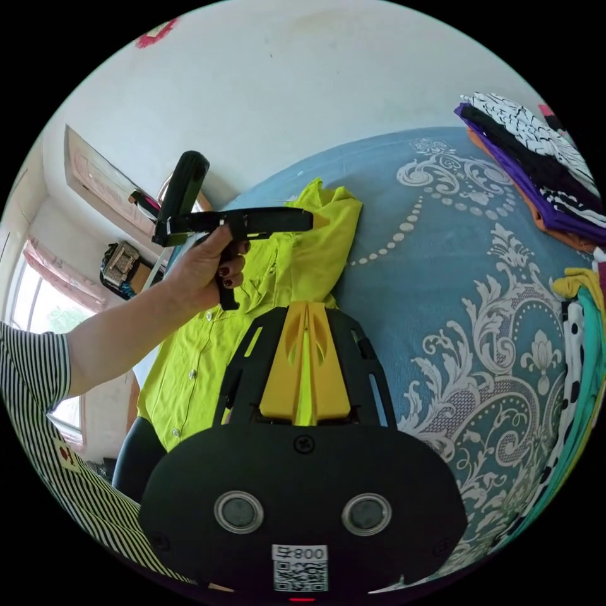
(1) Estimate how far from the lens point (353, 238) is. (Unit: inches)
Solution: 9.7in
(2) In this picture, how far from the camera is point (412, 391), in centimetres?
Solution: 13.2cm
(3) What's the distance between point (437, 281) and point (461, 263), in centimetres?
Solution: 4.0cm
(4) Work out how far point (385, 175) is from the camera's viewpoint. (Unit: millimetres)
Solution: 275mm
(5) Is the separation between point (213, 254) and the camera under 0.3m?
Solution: yes
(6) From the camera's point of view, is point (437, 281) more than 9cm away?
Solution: yes
